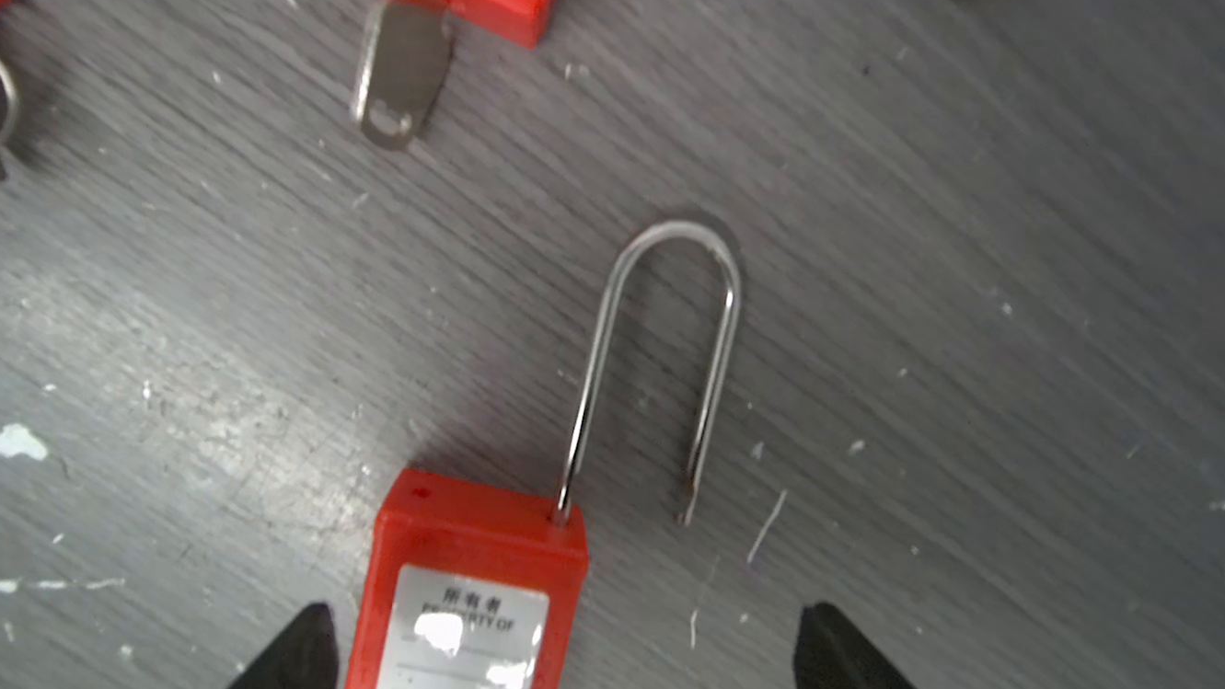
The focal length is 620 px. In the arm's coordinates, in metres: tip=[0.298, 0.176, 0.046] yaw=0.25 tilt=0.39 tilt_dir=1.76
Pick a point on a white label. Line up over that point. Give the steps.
White label: pixel (462, 669)
Where the gripper would land: (564, 564)
Error right in the image ≈ -0.019 m
Error up in the image ≈ -0.018 m
Image right, in the arm's axes = (cos(yaw), sin(yaw)) = (cos(0.25), sin(0.25)) = (0.969, 0.247)
Image up, in the arm's axes = (-sin(yaw), cos(yaw)) = (-0.247, 0.969)
Move = error right × image right + error up × image up = -0.019 × (0.969, 0.247) + (-0.018) × (-0.247, 0.969) = (-0.014, -0.022) m
New position = tip + move = (0.298, 0.176) + (-0.014, -0.022) = (0.284, 0.154) m
Length of the move = √((-0.014)² + (-0.022)²) = 0.026 m
Lined up before the move (within 0.02 m)? 0.026 ≥ 0.02, so no
